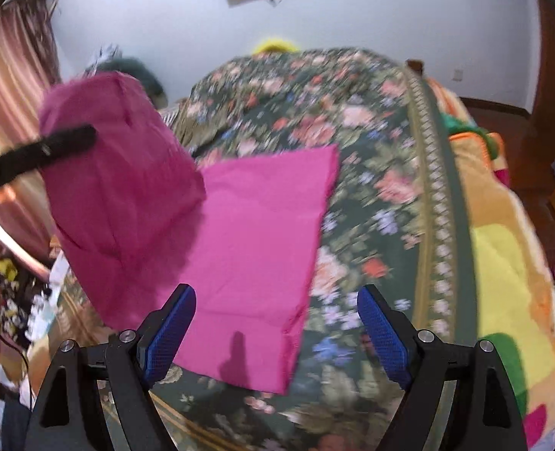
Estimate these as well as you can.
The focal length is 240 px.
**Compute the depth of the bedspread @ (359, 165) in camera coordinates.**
277 mm.

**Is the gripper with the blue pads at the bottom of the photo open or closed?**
The gripper is open.

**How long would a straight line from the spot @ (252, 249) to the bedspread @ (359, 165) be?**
171 mm.

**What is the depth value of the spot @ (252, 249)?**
214 mm.

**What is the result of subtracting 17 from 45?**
It is 28.

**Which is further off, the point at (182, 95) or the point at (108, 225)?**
The point at (182, 95).

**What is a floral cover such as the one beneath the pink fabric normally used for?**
It is normally used to cover and decorate a piece of furniture, such as a bed.

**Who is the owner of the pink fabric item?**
The photo cannot show that.

